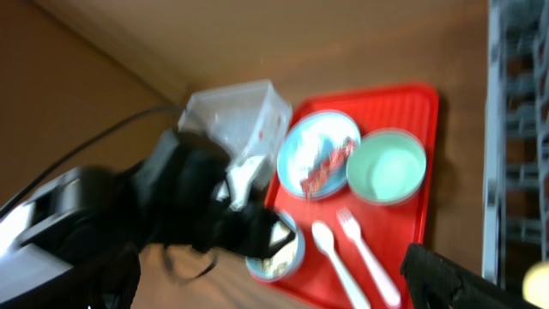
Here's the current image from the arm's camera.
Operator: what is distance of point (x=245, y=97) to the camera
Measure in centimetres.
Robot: approx. 70.1 cm
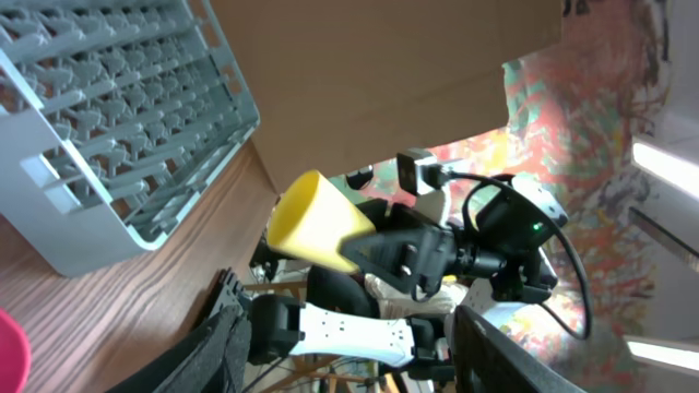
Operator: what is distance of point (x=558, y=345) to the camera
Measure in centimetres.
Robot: approx. 337.8 cm
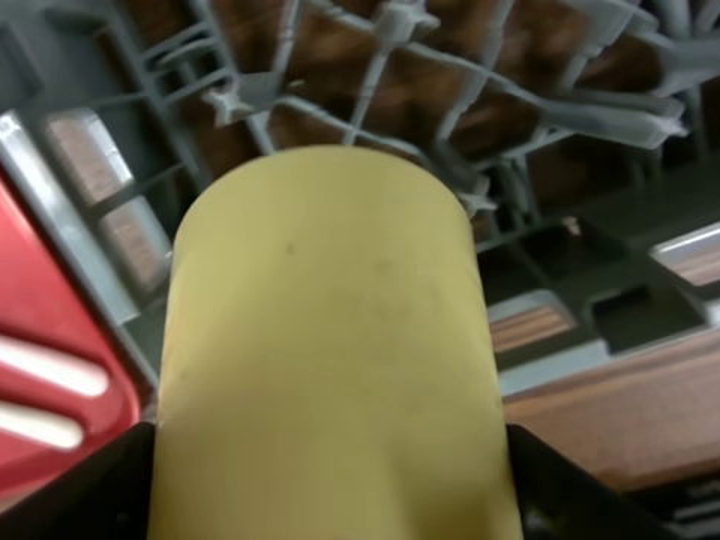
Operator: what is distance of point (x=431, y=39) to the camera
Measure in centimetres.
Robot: approx. 20.1 cm
